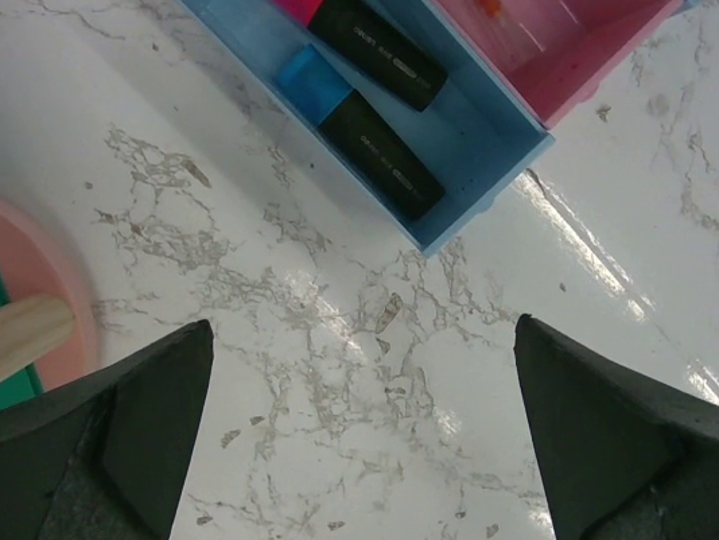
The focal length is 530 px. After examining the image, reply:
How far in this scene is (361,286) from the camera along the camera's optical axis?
0.313 metres

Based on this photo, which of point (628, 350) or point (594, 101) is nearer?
point (594, 101)

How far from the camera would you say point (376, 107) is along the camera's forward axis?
0.941 feet

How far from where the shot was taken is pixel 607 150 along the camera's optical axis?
0.982 ft

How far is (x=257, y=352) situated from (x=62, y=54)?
0.642ft

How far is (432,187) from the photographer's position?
0.943 ft

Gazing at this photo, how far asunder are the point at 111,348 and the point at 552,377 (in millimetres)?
277

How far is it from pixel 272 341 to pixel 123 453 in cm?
22.3

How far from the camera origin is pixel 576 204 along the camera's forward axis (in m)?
0.305

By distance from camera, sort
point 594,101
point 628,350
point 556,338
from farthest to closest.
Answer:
point 628,350
point 594,101
point 556,338

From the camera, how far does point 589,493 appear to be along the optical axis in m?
0.100

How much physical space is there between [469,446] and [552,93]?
217 mm

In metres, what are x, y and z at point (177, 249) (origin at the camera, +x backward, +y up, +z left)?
(-0.306, 0.012, 0.105)

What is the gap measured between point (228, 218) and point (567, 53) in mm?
208

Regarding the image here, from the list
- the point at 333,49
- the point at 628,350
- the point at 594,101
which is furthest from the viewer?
the point at 628,350

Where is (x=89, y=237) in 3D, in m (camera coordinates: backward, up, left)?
(-0.303, 0.019, 0.155)

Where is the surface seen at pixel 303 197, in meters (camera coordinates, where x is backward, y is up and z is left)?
(-0.301, 0.041, 0.032)

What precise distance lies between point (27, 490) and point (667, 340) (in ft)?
1.142

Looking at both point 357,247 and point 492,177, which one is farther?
point 357,247

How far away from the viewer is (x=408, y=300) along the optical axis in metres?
0.316

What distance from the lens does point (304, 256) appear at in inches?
12.14

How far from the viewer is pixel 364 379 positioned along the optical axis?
1.067 ft

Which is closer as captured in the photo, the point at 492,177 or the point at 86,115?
the point at 492,177
